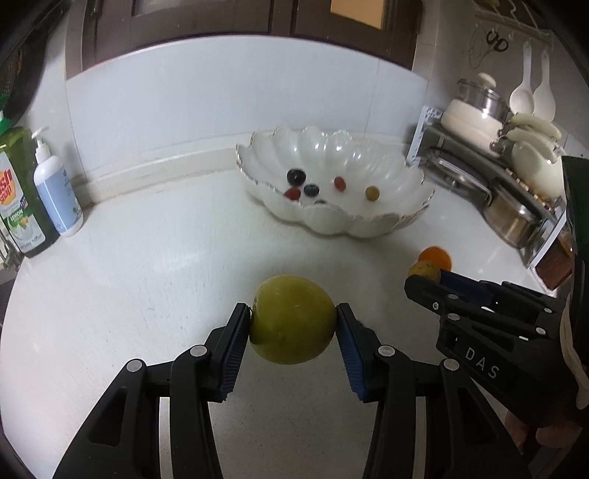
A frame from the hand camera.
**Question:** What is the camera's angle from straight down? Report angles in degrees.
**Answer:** 47

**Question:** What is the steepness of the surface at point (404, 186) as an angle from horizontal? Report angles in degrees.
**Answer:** 51

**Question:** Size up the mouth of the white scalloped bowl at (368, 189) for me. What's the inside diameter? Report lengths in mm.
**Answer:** 268

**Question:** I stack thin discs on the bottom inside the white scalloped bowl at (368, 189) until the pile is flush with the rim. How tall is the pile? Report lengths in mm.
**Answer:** 61

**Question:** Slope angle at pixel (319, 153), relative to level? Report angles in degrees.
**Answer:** 51

